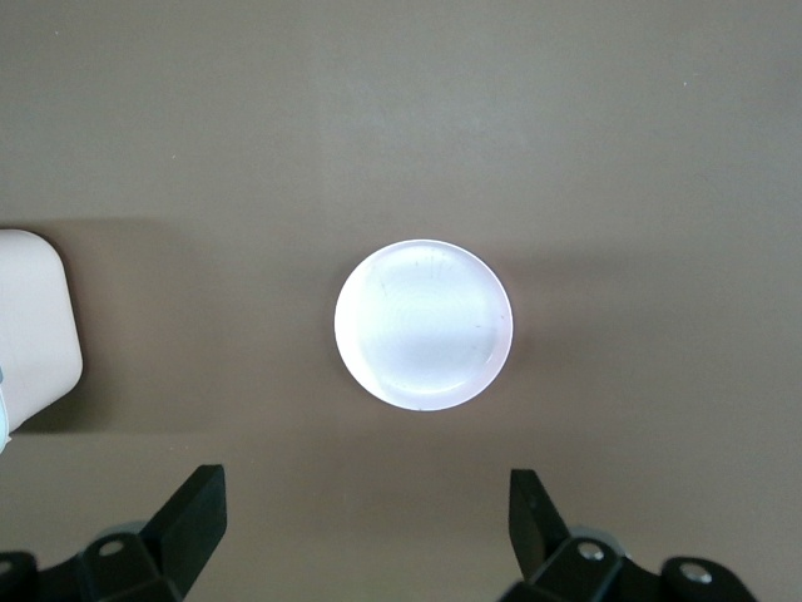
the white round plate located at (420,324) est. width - 0.184 m.
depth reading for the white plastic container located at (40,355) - 0.484 m.
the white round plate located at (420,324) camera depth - 0.515 m.
